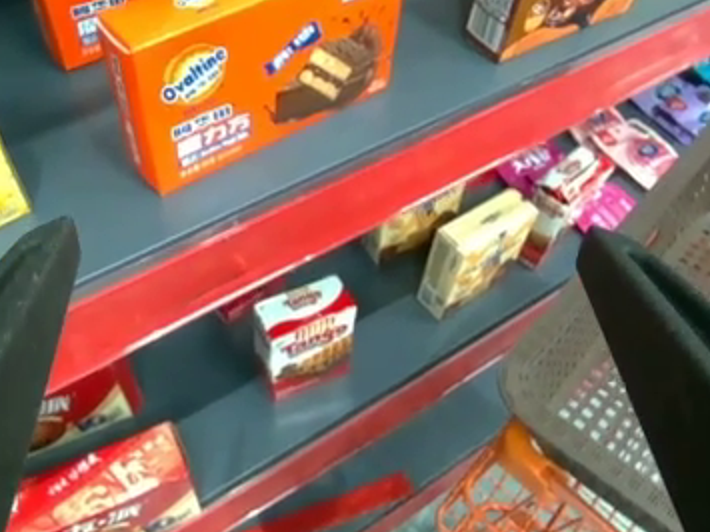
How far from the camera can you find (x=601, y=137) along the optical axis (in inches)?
41.60

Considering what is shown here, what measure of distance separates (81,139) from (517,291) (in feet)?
2.08

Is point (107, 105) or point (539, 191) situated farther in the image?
point (539, 191)

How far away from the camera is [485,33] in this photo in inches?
18.34

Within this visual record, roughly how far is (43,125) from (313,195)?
181 mm

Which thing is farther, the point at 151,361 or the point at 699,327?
the point at 151,361

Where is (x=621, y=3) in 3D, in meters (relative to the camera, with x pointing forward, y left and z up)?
(0.505, -0.196, 0.196)

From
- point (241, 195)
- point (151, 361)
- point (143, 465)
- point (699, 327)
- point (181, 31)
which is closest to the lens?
point (699, 327)

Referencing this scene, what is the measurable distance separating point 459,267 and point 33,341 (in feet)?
2.22

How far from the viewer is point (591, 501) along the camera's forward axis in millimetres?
448

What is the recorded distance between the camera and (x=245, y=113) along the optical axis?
368mm

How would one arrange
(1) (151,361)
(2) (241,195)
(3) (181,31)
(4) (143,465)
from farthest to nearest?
(1) (151,361)
(4) (143,465)
(2) (241,195)
(3) (181,31)

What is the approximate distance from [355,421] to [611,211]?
0.48m

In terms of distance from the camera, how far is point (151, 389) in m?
0.74

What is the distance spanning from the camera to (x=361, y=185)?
40.1 centimetres

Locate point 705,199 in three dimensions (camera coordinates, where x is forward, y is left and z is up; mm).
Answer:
(572, -287, 56)

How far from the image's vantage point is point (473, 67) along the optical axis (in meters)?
0.47

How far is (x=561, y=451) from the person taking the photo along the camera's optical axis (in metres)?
0.38

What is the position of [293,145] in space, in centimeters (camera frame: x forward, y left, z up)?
(40.3, 4.0, 7.5)

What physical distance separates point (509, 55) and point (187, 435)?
0.51 meters

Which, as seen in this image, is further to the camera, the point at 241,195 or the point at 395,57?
the point at 395,57

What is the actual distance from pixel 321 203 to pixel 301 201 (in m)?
0.01

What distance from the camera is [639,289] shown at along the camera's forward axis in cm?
10.8
